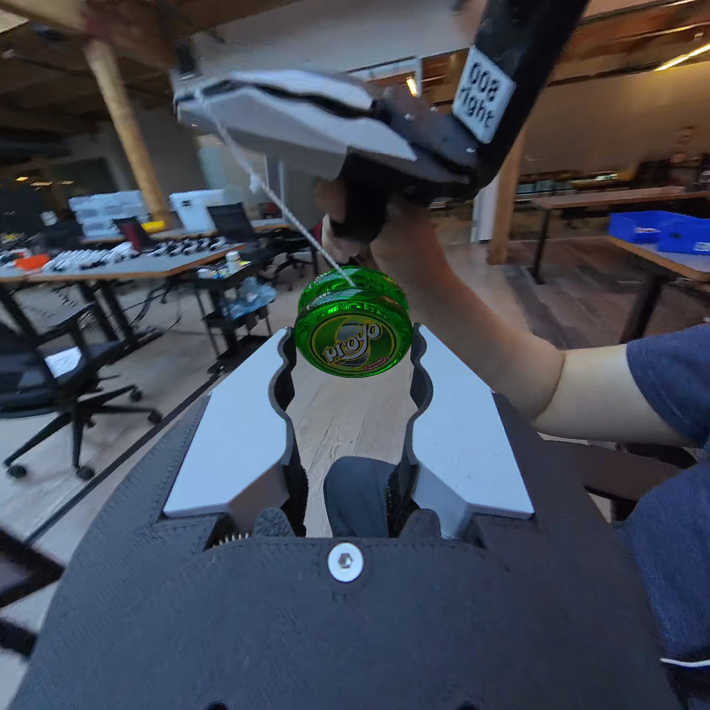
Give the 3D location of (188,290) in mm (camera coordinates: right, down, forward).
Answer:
(-2329, -904, 4174)

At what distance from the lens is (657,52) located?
3.50 meters

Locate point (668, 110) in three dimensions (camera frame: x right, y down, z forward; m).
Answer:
(3.756, -2.935, 3.575)

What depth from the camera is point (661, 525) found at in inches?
9.94

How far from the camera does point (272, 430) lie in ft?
0.26

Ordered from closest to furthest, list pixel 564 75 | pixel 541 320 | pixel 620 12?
pixel 541 320 < pixel 620 12 < pixel 564 75

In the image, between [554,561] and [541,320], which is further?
[541,320]

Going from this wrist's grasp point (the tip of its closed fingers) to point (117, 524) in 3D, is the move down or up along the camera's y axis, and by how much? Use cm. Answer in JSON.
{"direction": "down", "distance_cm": 4.8}

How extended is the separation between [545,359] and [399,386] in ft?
4.81

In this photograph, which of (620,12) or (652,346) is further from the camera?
(620,12)

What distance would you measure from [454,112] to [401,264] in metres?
0.10

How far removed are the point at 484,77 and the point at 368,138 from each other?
8.6 cm

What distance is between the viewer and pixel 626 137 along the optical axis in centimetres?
377.8

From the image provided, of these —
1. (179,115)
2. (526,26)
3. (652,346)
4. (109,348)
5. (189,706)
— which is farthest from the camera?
(109,348)

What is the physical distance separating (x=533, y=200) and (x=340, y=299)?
3.77 metres

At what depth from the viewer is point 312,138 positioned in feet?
0.40

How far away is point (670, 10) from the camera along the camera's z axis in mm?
3279

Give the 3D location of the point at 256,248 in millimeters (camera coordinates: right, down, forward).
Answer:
(-1036, -1122, 3132)

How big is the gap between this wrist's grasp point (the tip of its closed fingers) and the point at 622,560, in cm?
12.2

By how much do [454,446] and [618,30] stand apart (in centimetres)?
597.7

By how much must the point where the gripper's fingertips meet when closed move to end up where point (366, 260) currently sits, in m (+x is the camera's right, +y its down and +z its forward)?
(0.009, -0.056, 0.069)

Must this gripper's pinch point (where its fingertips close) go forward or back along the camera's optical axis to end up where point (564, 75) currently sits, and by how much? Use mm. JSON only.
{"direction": "forward", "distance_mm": 3618}

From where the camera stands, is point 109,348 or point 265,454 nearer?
point 265,454

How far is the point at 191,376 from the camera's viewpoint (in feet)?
6.97

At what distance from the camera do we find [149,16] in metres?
4.15

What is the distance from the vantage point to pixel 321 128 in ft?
0.41

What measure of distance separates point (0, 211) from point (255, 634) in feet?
25.28
